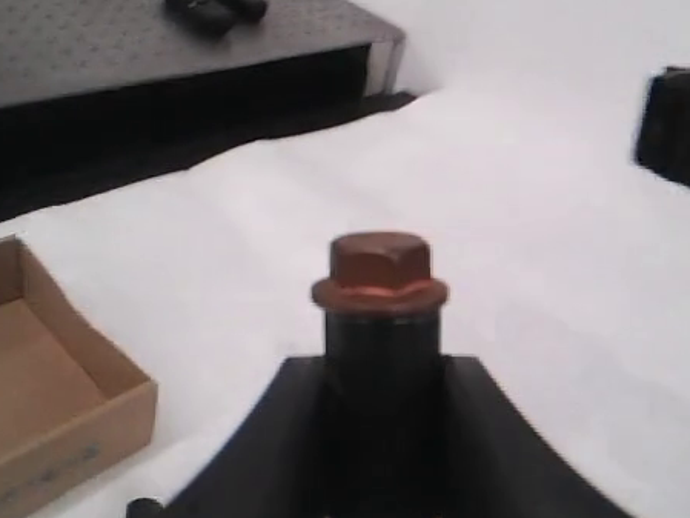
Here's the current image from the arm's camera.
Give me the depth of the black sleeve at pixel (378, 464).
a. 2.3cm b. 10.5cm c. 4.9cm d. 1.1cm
b.
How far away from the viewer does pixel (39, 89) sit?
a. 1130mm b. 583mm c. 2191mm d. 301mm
b.
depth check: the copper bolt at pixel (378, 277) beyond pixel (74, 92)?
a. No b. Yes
a.
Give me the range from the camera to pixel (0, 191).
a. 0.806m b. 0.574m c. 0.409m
b.
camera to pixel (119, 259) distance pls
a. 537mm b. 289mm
a.
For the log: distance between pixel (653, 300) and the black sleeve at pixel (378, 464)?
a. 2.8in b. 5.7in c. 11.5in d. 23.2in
d.
